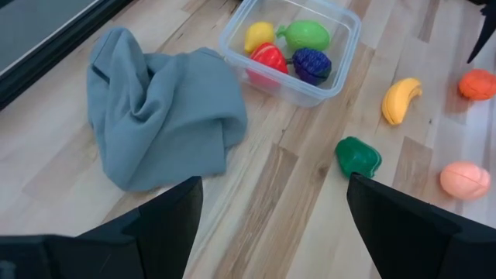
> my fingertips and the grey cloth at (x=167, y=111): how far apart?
211 millimeters.
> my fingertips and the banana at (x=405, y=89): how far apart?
364 millimeters.
